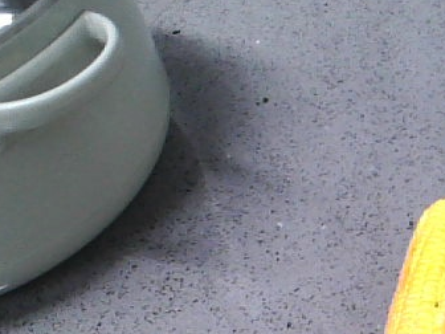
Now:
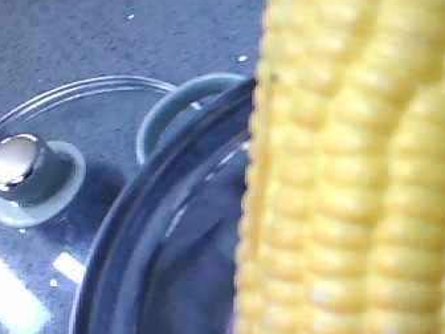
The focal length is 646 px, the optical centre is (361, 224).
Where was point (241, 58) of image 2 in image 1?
out of view
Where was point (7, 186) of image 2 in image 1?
out of view
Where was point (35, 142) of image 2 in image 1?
out of view
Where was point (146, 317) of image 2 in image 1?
out of view
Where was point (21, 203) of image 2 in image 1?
out of view
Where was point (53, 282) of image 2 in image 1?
out of view
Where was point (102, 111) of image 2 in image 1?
out of view
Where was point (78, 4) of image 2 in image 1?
out of view
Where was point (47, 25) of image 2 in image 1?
out of view
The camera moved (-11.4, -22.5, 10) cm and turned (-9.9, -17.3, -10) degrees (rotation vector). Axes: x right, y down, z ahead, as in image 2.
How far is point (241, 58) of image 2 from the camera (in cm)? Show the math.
Match in image 1: out of view, so can't triangulate
Depth ≈ 50.1 cm
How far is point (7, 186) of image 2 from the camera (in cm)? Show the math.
Match in image 1: out of view, so can't triangulate
Depth ≈ 42.5 cm
